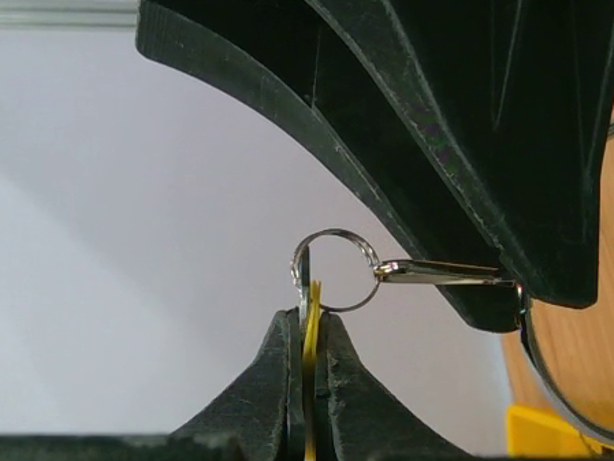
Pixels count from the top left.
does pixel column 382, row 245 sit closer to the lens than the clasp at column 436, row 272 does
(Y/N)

N

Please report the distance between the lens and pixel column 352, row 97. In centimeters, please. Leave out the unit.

14.3

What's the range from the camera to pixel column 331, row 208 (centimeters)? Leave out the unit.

86.8

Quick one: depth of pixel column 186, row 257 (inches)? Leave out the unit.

32.0

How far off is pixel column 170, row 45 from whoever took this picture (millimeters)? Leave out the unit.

154

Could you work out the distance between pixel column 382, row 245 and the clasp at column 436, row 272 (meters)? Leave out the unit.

0.732

